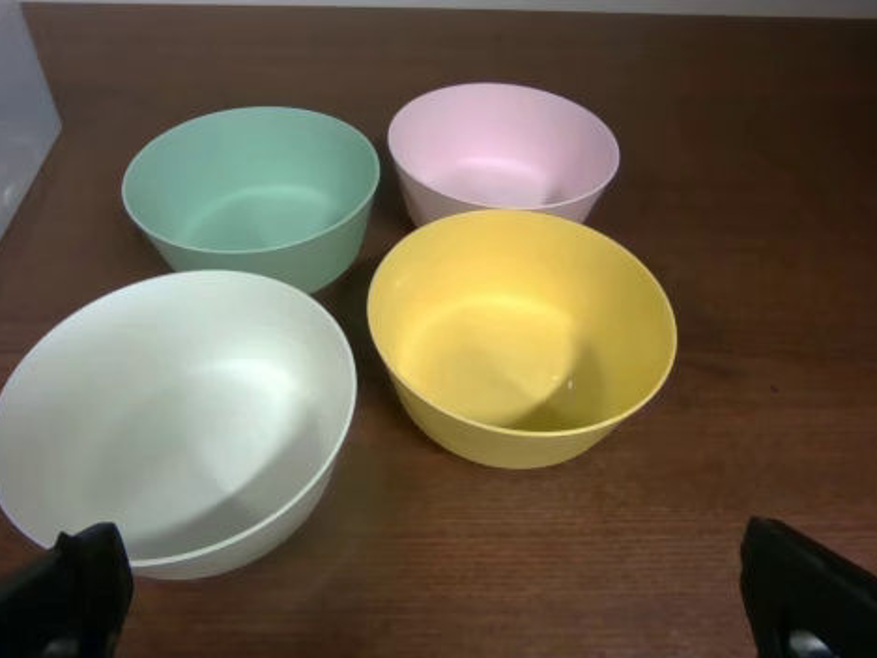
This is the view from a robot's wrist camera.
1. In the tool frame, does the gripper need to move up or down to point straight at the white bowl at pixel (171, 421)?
To aim directly at the white bowl at pixel (171, 421), the end effector must shift, in its own frame, down.
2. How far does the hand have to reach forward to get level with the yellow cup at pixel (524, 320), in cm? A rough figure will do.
In the pointing direction, the distance still to close between the jaws and the yellow cup at pixel (524, 320) is 20 cm.
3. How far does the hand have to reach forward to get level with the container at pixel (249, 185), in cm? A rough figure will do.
In the pointing direction, the distance still to close between the jaws and the container at pixel (249, 185) is 28 cm.
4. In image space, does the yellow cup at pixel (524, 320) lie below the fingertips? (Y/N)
N.
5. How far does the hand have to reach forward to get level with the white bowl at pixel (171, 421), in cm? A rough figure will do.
In the pointing direction, the distance still to close between the jaws and the white bowl at pixel (171, 421) is 14 cm.
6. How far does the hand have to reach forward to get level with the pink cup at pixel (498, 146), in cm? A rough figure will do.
In the pointing direction, the distance still to close between the jaws and the pink cup at pixel (498, 146) is 32 cm.
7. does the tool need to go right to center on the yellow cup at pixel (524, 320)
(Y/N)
Y
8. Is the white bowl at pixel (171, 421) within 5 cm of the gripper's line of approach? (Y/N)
N
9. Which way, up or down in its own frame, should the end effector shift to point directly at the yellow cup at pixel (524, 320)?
In the gripper's own frame, the vertical direction toward the yellow cup at pixel (524, 320) is down.
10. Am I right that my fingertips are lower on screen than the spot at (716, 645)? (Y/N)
N.
